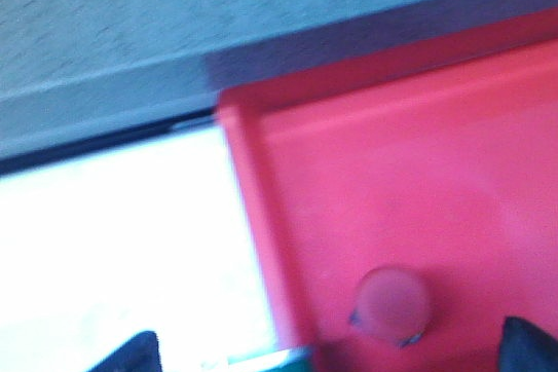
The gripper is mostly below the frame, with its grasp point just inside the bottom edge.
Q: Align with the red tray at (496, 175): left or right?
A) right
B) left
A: A
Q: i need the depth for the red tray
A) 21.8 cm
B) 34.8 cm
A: B
